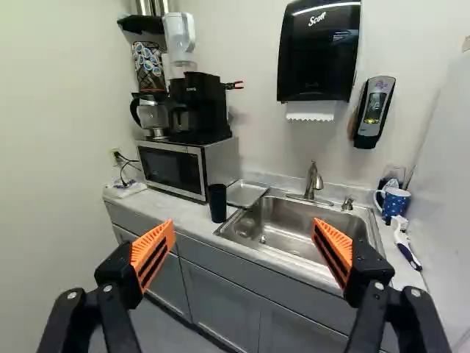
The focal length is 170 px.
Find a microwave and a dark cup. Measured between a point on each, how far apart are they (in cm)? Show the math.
Microwave: at (181, 169), depth ~ 87.1 cm
Dark cup: at (217, 190), depth ~ 71.3 cm
Difference in the image plane ~ 22.6 cm
Depth difference = 87.1 - 71.3 = 15.8 cm
Straight-line distance = sqrt(difference in the image plane**2 + depth difference**2) = sqrt(22.6**2 + 15.8**2) = 27.6 cm
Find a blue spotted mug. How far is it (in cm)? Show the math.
Location: (397, 198)
Edges: (390, 187), (396, 214)
Apparent span = sqrt((396 - 390)**2 + (214 - 187)**2) = 28 px
True span ~ 11.4 cm
Distance from the camera = focal length * true span / apparent span = 170 * 11.4 / 28 = 69.2 cm
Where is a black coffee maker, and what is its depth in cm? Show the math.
Location: (196, 104)
Edges: (167, 109), (225, 106)
Apparent span = sqrt((225 - 167)**2 + (109 - 106)**2) = 58 px
True span ~ 29.8 cm
Distance from the camera = focal length * true span / apparent span = 170 * 29.8 / 58 = 87.3 cm
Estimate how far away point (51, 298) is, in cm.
85.8
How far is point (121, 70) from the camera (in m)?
0.944
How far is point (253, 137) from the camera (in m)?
1.067
